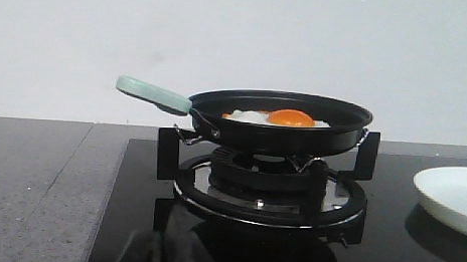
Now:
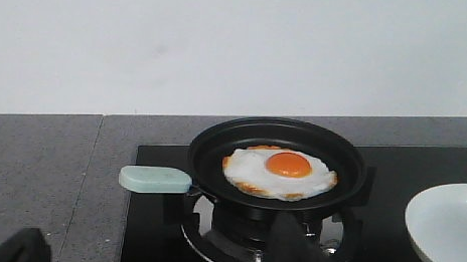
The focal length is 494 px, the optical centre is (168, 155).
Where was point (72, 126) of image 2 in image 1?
[62, 128]
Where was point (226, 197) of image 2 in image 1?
[229, 122]
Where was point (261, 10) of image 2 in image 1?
[256, 23]
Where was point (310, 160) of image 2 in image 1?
[311, 118]
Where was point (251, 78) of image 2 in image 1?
hidden
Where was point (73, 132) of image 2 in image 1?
[62, 130]
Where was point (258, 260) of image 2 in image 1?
[259, 207]
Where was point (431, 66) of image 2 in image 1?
[421, 90]
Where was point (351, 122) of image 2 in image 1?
hidden
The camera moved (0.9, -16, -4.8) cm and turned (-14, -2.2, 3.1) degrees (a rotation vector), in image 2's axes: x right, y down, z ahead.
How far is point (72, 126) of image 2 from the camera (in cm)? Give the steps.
Same point in image 1: (62, 128)
Lens distortion: small
Corrected for the turn = (62, 128) rotated by (14, 2.2, -3.1) degrees = (73, 9)
Shift in y = 9 − 126 = -117 px
Pixels from centre = 9 − 155 = -146 px
Depth = (focal length × move down − pixels from centre × move ahead) ÷ shift = (494 × (-16) − (-146) × (-4.8)) ÷ (-117) = (-7904 − 700.8) ÷ (-117) = -8604.8 ÷ (-117) = 73.5 cm
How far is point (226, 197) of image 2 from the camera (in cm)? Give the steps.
Same point in image 1: (229, 122)
Lens distortion: small
Corrected for the turn = (229, 122) rotated by (14, 2.2, -3.1) degrees = (247, -8)
Shift in y = -8 − 197 = -205 px
Pixels from centre = -8 − 155 = -163 px
Depth = (focal length × move down − pixels from centre × move ahead) ÷ shift = (494 × (-16) − (-163) × (-4.8)) ÷ (-205) = (-7904 − 782.4) ÷ (-205) = -8686.4 ÷ (-205) = 42.4 cm
